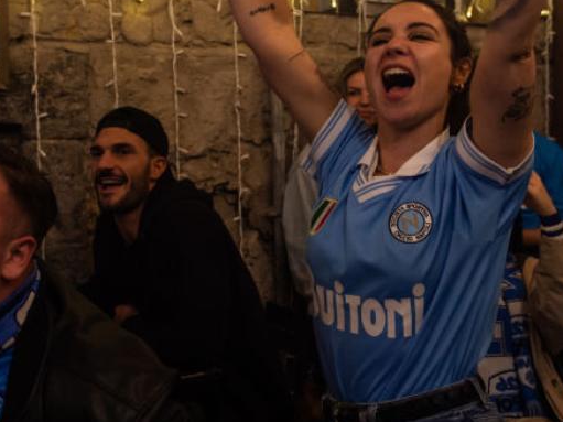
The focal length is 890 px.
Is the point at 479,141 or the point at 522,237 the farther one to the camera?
the point at 522,237

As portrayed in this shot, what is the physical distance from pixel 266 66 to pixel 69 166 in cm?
227

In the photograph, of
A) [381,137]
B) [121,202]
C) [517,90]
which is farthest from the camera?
[121,202]

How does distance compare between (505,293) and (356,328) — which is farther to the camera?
(505,293)

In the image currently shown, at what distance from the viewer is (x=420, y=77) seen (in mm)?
2086

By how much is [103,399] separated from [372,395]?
57 cm

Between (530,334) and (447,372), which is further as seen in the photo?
(530,334)

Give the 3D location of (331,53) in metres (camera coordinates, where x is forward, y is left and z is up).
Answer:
(5.21, -0.29, 0.93)

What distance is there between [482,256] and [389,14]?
65 centimetres

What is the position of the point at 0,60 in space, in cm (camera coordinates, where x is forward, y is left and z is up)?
(419, 129, 70)

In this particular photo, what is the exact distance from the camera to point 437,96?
211 cm

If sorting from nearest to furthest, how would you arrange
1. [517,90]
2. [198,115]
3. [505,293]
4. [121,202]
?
[517,90], [505,293], [121,202], [198,115]

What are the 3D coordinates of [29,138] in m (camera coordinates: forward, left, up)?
(4.33, 1.20, 0.35)

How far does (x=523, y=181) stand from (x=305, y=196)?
233 cm

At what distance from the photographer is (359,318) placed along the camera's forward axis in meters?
1.96

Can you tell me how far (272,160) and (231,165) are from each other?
9.3 inches

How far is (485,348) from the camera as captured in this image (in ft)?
6.53

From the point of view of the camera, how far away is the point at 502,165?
73.8 inches

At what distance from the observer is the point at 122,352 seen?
199 centimetres

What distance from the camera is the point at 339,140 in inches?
88.6

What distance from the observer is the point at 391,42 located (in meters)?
2.12

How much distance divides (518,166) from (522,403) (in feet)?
4.44

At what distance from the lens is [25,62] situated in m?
4.30
